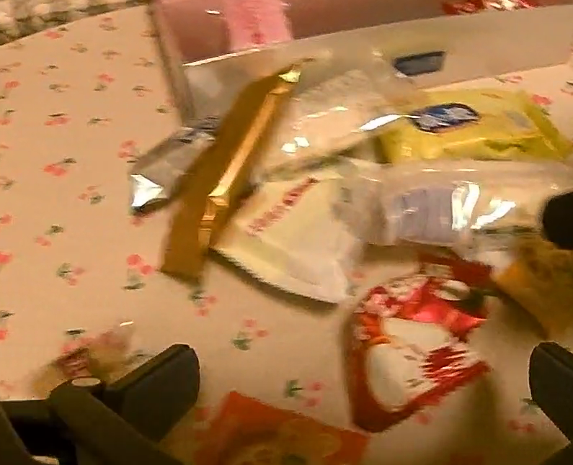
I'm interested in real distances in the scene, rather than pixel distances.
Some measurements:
What's the length of the vector from the spot at pixel <277, 358> to the spot at pixel <13, 206>? 163 mm
Would you say the spot at pixel <514, 65> sits under 100 mm away from the camera? Write 1 for yes and 0 for no. 0
I want to know how far the spot at pixel <378, 412> is from the spot at pixel <514, 65>. 238 mm
Between the spot at pixel <284, 265> and the spot at pixel <64, 82>, how far is it? 225 mm
Hey, which is nearer the camera, the spot at pixel <13, 206> or the spot at pixel <277, 358>? the spot at pixel <277, 358>
